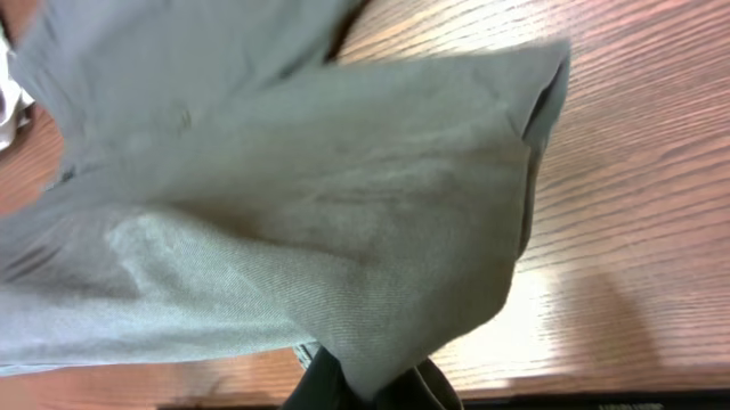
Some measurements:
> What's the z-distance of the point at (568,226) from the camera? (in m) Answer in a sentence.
The point at (568,226) sits 0.306 meters from the camera.
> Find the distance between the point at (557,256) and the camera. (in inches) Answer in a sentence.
The distance between the lens and the point at (557,256) is 12.4 inches.
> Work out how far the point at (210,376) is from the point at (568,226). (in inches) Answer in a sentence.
Measured point to point, the point at (210,376) and the point at (568,226) are 19.6 inches apart.
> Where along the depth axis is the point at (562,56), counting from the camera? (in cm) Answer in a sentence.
Measured from the camera, the point at (562,56) is 27.4 centimeters away.
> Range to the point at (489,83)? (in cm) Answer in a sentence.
Along the camera's viewing axis, the point at (489,83) is 29.4 centimeters out.
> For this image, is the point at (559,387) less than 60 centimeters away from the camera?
yes
